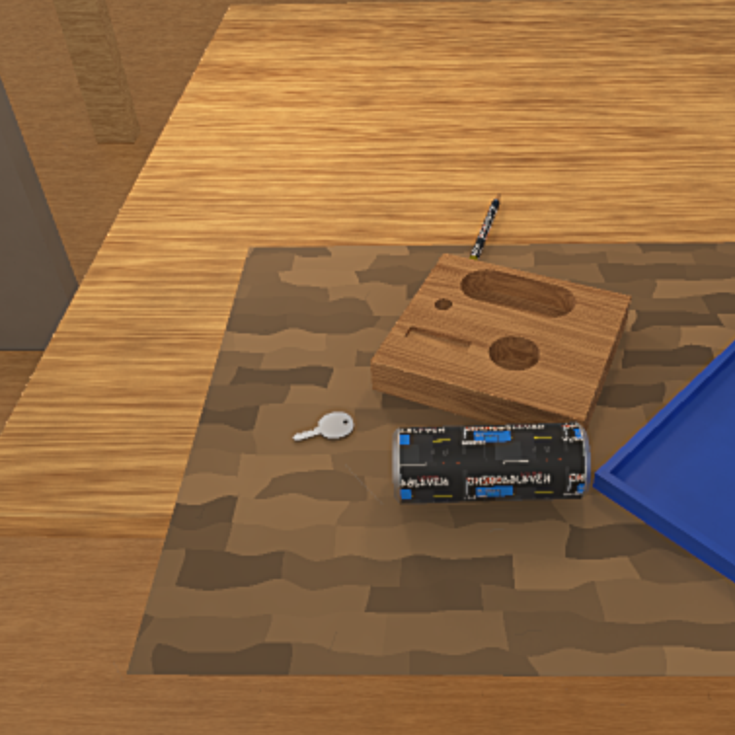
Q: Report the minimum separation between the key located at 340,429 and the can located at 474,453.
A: 5.0 cm.
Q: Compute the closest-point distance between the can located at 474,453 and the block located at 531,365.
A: 0.8 cm.
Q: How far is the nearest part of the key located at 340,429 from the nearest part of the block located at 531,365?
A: 3.6 cm.
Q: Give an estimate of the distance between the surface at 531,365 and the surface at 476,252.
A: 16.2 cm.
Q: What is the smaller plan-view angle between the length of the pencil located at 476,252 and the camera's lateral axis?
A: 71 deg.
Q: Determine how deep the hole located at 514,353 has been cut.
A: 2.5 cm.
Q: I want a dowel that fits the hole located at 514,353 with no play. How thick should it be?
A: 4.1 cm.
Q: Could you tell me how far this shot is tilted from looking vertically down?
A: 47 deg.
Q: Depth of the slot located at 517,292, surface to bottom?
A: 2.4 cm.
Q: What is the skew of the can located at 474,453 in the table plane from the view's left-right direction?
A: 1 deg.
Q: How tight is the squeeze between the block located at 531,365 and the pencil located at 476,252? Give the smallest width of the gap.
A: 2.2 cm.
